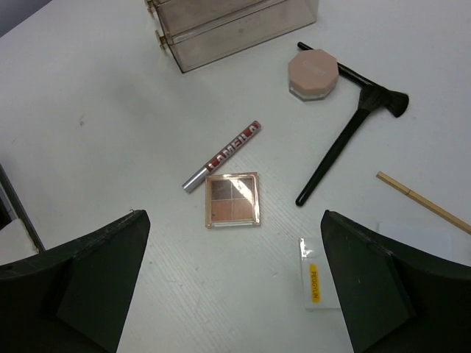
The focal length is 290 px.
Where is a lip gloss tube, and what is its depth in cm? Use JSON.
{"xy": [254, 128], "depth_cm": 38.7}
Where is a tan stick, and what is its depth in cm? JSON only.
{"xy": [455, 220], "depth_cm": 31.8}
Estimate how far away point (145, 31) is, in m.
0.49
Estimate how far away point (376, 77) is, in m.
0.39
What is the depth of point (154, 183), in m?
0.39
